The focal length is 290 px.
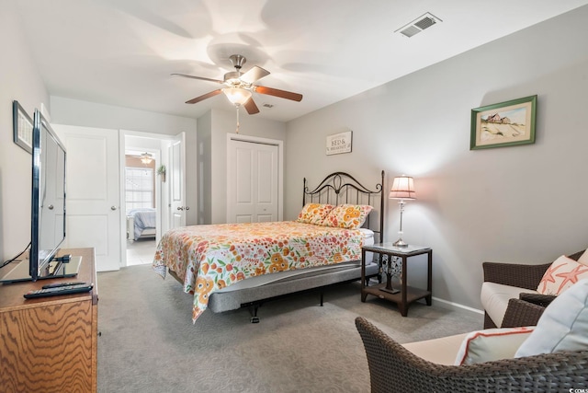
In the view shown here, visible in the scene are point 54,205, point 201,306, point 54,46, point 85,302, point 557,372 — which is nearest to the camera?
point 557,372

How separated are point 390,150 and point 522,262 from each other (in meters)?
1.74

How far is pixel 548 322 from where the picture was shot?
728 millimetres

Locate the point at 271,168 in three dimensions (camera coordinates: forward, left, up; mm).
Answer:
(5328, 417, 510)

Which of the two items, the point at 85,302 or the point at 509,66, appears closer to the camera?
the point at 85,302

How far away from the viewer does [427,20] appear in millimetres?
2254

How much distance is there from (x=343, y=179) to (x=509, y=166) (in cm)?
207

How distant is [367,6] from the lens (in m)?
2.09

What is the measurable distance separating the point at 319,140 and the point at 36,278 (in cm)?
386

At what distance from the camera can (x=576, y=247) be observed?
2.15 metres

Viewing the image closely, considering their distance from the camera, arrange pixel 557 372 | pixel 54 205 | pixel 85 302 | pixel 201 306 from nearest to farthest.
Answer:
pixel 557 372
pixel 85 302
pixel 54 205
pixel 201 306

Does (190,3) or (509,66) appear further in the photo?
(509,66)

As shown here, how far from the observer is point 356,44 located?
8.59 feet

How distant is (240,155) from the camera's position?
4.95 m

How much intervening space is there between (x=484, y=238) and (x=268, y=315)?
215 centimetres

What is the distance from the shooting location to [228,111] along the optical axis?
4.71m

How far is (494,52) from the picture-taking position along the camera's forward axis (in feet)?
8.49

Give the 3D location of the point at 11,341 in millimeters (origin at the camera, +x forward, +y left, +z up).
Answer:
(1107, 1087, -559)

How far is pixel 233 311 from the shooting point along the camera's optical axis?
2877 millimetres

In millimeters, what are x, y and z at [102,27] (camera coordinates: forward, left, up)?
(2355, 1568, 1384)

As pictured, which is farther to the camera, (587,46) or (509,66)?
(509,66)

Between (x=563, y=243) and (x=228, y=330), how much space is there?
9.04ft

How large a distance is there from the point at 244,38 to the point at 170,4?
2.08 feet
